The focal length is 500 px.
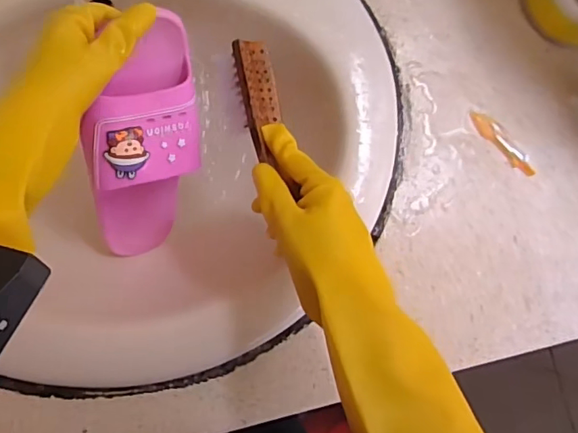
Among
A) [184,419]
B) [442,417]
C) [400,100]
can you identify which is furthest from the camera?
[400,100]

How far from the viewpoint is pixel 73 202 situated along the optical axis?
482mm

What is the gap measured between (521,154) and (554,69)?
97mm

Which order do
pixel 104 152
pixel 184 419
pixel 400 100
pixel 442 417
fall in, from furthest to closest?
pixel 400 100
pixel 184 419
pixel 104 152
pixel 442 417

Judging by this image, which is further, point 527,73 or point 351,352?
point 527,73

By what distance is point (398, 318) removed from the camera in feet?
1.114

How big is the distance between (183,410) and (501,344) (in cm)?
28.9

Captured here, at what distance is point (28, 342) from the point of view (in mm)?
397

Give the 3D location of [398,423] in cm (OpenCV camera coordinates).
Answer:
(6.0, 11.9, 31.4)

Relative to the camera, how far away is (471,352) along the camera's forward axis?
0.486m

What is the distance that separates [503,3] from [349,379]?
0.402 metres

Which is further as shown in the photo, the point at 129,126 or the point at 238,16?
the point at 238,16

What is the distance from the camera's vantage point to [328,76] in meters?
0.454

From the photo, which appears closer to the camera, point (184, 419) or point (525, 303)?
point (184, 419)

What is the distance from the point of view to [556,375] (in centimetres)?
82.4

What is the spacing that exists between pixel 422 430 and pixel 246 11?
1.173 feet

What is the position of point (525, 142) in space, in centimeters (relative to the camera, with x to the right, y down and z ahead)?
(21.4, -7.1, 51.0)

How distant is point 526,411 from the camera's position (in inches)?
34.61

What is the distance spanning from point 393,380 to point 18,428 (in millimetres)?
301

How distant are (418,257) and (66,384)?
1.071 ft

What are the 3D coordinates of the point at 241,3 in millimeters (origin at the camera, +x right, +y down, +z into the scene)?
(-45, -195, 446)

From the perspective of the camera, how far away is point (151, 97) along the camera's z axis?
0.365 metres

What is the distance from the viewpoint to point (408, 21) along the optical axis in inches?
19.31
